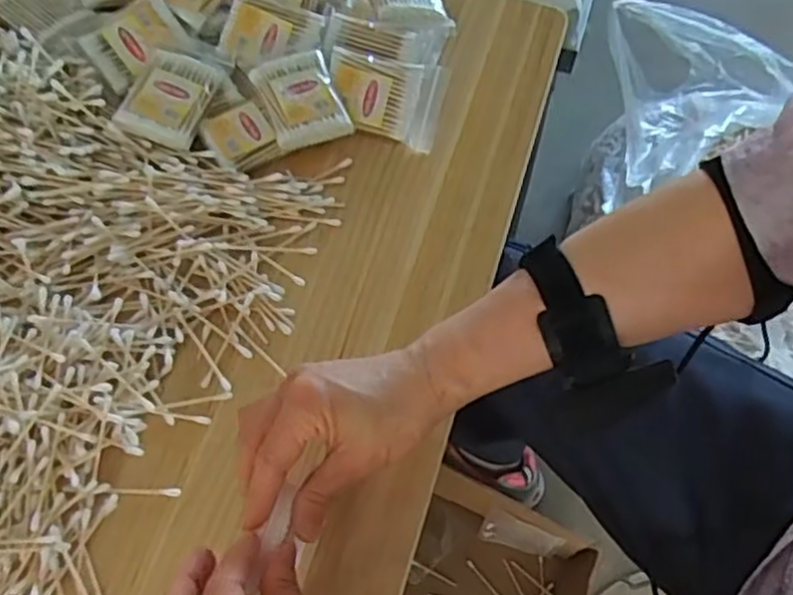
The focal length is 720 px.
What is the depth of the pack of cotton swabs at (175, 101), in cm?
55.1
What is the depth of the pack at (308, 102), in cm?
55.9
